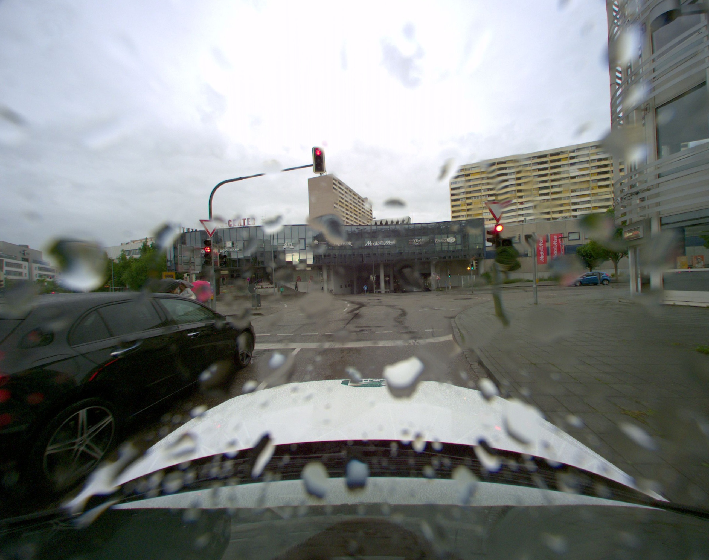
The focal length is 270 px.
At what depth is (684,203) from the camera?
8.62m

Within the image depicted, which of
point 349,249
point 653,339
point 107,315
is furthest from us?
point 349,249

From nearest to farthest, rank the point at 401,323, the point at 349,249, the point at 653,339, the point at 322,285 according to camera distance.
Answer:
the point at 653,339, the point at 401,323, the point at 349,249, the point at 322,285

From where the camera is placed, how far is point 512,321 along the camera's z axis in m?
7.97

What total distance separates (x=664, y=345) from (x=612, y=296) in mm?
12103

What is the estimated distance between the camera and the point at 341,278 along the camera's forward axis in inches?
2241

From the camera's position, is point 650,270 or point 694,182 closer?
point 694,182

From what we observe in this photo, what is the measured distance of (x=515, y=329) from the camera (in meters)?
6.75

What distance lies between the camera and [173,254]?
180 ft

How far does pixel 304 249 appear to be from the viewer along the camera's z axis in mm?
46785

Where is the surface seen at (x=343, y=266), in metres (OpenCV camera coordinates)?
(-3.46, -2.58, 58.11)

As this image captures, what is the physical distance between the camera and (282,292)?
44830 millimetres

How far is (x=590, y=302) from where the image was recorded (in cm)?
1173

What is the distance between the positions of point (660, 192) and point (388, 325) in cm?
1125

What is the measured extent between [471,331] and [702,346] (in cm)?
371

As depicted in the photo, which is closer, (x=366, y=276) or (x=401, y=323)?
(x=401, y=323)

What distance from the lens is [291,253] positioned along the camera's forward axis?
46549mm

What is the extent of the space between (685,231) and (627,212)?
13.1ft

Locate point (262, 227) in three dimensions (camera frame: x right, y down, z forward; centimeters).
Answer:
(-1678, -874, 4602)

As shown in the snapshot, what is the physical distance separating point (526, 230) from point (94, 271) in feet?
363

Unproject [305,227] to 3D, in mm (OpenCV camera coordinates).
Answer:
(-9466, -8958, 46796)

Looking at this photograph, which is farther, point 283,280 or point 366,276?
point 366,276

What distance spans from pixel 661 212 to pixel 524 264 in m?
46.8
